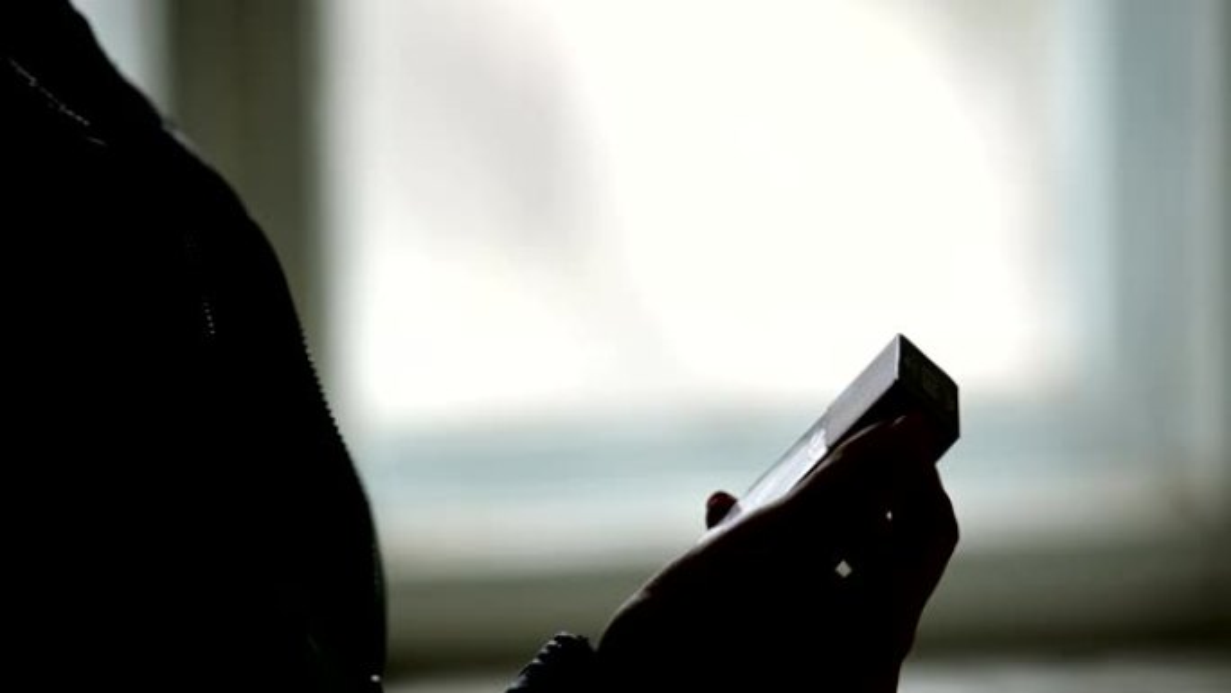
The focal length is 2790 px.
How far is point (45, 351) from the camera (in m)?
0.707
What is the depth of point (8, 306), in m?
0.706
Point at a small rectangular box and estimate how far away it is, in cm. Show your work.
Pixel: (859, 411)
Edges: (715, 528), (940, 369)
Size in pixels = √((940 - 715)² + (528 - 369)²) = 276 px
Real size ≈ 7.5 cm
Depth = focal length × real size / size in pixels = 2790 × 7.5 / 276 = 75.8 cm
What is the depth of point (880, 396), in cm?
75.3
